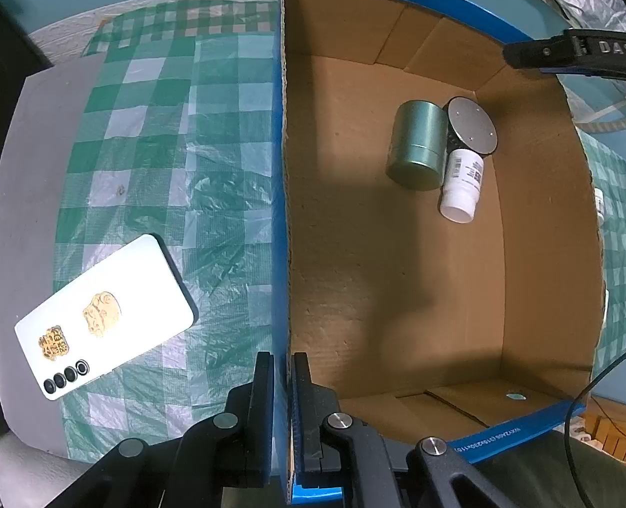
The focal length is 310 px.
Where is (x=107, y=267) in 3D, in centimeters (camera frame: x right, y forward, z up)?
(-14.9, 18.8, -0.7)

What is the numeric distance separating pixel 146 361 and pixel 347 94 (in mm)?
271

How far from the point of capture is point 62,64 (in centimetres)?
19.3

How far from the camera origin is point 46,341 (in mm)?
167

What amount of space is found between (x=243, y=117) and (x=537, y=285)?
0.929ft

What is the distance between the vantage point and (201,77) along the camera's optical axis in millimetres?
221

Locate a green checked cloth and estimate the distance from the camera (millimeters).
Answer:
(160,155), 208 millimeters

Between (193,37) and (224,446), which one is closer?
(224,446)

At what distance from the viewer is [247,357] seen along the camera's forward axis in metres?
0.206

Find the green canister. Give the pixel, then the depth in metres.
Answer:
(418, 145), 0.205 metres

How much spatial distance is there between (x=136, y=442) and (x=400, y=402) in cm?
19.7

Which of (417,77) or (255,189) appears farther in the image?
(417,77)

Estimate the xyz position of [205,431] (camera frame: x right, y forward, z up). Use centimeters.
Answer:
(-2.7, 6.6, -4.6)

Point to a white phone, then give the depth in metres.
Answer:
(105,314), 0.183 metres

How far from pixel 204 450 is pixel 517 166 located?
310mm

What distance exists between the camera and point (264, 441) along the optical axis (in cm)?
6.9

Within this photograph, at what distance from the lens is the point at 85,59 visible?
0.654 ft

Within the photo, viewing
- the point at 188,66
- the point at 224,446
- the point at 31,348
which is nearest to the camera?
the point at 224,446

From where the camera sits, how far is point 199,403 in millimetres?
194

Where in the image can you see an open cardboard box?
(545, 254)

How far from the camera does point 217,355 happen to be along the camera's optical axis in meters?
0.202
